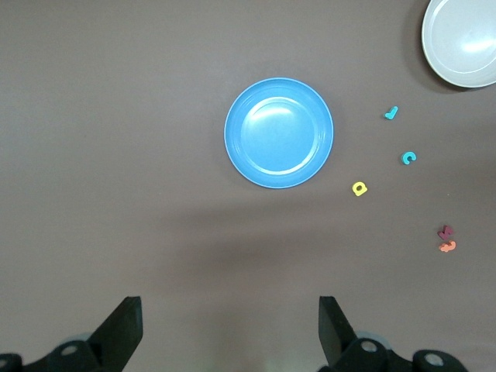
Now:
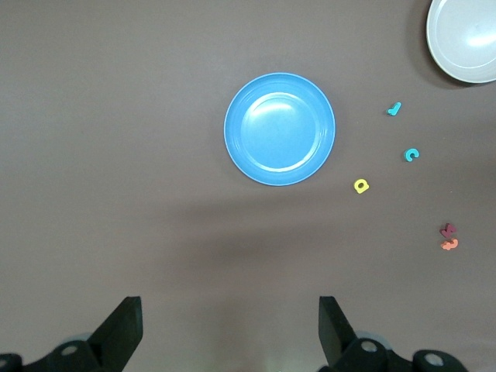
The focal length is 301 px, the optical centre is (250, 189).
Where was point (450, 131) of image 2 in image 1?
[447, 134]
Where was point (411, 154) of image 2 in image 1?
[409, 157]
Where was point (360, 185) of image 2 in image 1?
[359, 188]
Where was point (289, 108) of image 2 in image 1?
[288, 112]
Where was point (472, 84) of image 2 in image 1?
[467, 89]
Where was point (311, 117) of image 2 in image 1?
[309, 121]
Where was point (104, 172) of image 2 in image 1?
[106, 175]
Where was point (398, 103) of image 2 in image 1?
[395, 107]
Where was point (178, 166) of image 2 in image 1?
[179, 169]
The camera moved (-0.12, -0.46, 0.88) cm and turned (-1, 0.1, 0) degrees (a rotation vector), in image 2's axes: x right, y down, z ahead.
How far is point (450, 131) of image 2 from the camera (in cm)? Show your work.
In image 1: (447, 134)
Lens distortion: small
Without the rotation = (447, 134) rotated by (1, -0.1, 0) degrees = (447, 129)
Parallax in x = 447 - 450 = -3 px, too small to triangulate
Depth ~ 55.8 cm
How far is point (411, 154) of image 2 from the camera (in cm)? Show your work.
In image 1: (409, 157)
Lens distortion: small
Without the rotation = (409, 157) rotated by (1, -0.1, 0) degrees = (409, 152)
Parallax in x = 409 - 411 = -2 px, too small to triangulate
Depth ~ 56.3 cm
